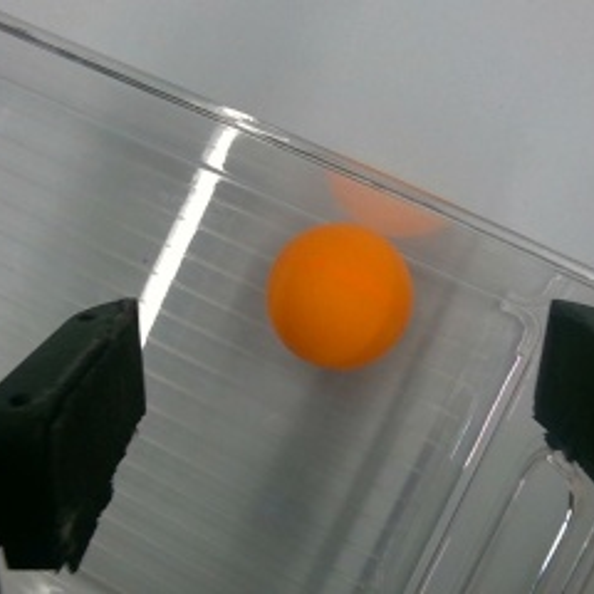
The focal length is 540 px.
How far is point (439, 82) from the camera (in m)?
0.168
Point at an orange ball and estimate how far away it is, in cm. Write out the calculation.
Position in the image: (340, 295)
Edge pixels: (340, 223), (340, 370)
Size in pixels = 370 − 223 = 147 px
Actual size ≈ 3.8 cm
Distance = focal length × actual size / size in pixels = 540 × 3.8 / 147 = 14.0 cm
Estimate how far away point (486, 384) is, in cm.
16.7
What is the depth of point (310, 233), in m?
0.142
